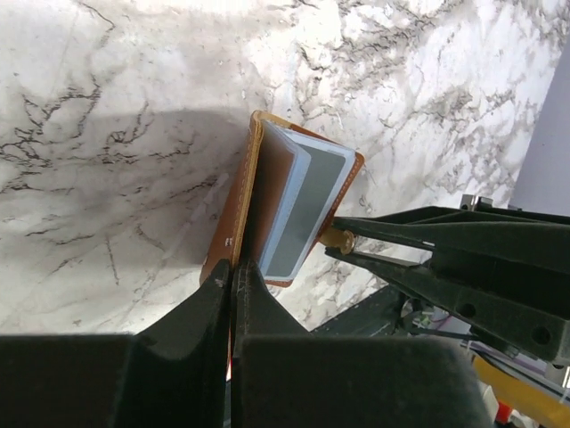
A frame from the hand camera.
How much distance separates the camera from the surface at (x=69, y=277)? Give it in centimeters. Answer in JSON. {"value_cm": 18.0}
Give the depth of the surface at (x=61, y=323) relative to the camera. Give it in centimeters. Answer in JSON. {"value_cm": 18.5}
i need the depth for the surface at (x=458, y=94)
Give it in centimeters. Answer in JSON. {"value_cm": 41.7}
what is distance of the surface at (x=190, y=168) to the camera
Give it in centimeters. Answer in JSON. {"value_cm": 20.9}
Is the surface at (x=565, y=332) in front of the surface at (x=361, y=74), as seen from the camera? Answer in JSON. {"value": true}
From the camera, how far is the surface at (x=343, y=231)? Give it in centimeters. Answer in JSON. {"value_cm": 23.7}
